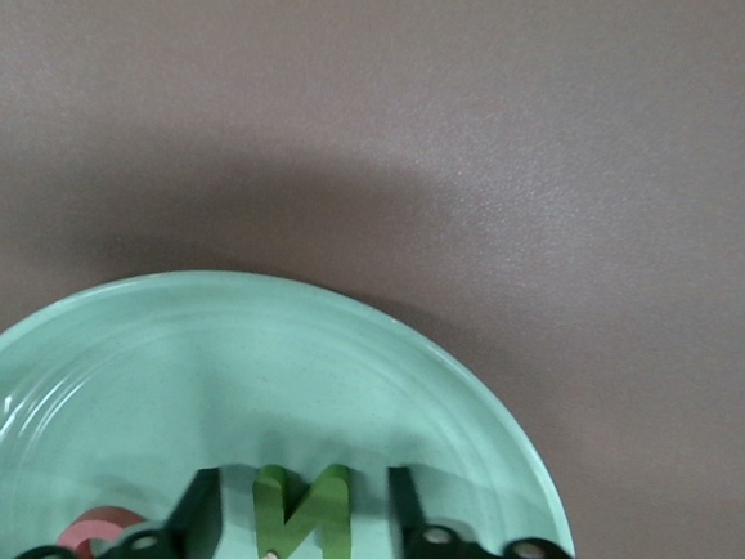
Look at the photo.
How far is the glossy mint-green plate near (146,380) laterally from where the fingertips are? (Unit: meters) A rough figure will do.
left 0.05
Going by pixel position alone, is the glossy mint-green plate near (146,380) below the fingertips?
no
